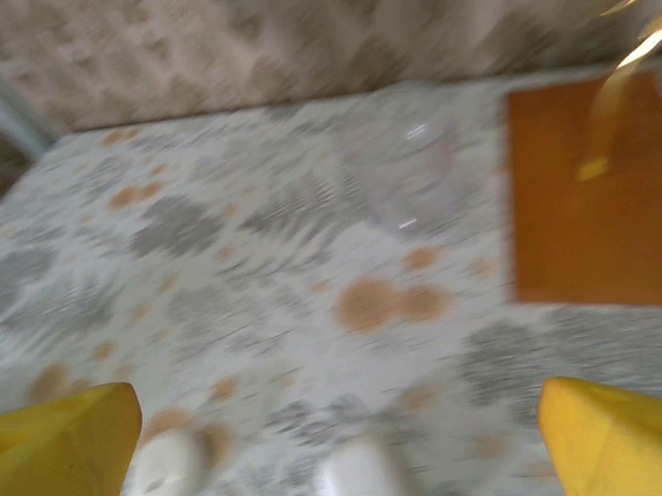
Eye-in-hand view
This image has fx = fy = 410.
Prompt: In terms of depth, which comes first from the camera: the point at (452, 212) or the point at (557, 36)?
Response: The point at (452, 212)

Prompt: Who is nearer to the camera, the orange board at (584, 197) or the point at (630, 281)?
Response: The point at (630, 281)

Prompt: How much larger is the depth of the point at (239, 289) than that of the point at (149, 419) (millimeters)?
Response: 50mm

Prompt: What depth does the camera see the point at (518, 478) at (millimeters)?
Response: 207mm

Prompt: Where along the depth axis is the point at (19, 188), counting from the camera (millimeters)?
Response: 627mm

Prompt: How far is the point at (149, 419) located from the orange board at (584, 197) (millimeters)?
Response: 352mm

